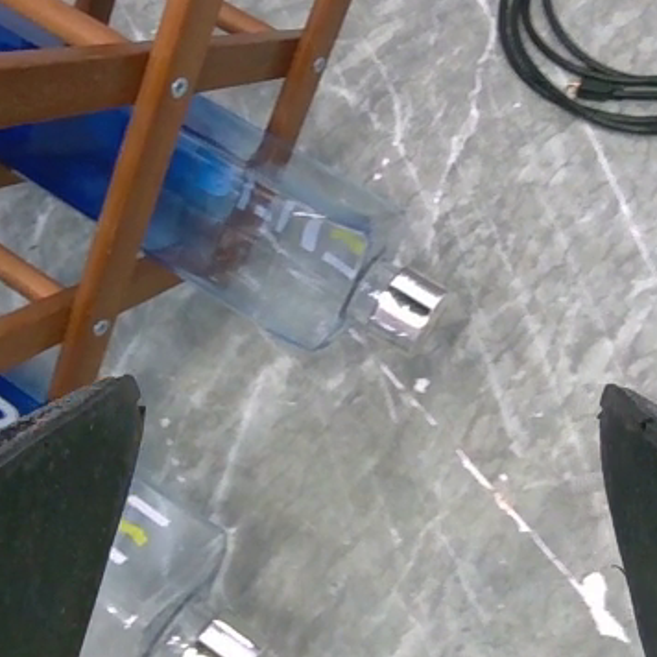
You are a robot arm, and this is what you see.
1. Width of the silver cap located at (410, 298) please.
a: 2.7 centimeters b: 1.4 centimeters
a
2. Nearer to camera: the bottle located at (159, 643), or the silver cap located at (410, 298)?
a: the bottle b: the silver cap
a
